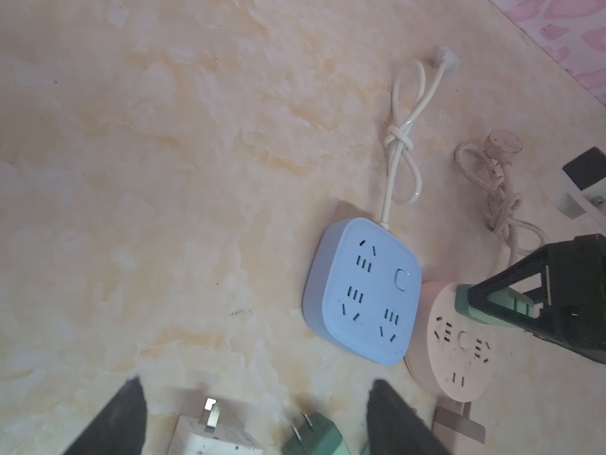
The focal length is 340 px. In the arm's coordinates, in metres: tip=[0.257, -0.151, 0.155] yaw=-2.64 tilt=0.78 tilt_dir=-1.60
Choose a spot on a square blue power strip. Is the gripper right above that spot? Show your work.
Square blue power strip: pixel (362, 291)
Going straight down, the gripper lands at: (147, 330)
Error right in the image ~ 0.159 m
Error up in the image ~ 0.021 m
Image right, in the arm's axes = (cos(yaw), sin(yaw)) = (cos(-2.64), sin(-2.64)) = (-0.877, -0.481)
Image up, in the arm's axes = (-sin(yaw), cos(yaw)) = (0.481, -0.877)
Move = error right * image right + error up * image up = 0.159 * (-0.877, -0.481) + 0.021 * (0.481, -0.877) = (-0.129, -0.095) m
Goal = tip + move = (0.257, -0.151) + (-0.129, -0.095) = (0.128, -0.246) m
Distance to move = sqrt((-0.129)**2 + (-0.095)**2) = 0.160 m
Lined up (within 0.02 m)? 0.160 >= 0.02, so no
